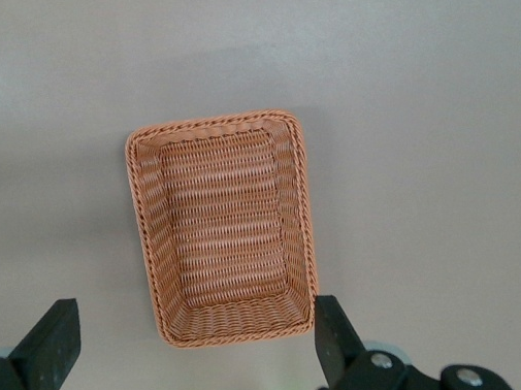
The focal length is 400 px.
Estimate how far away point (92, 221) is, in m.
0.63
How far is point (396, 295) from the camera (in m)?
0.64
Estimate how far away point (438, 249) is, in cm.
62.8
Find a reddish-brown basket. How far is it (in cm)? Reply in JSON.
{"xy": [220, 193], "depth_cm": 61.5}
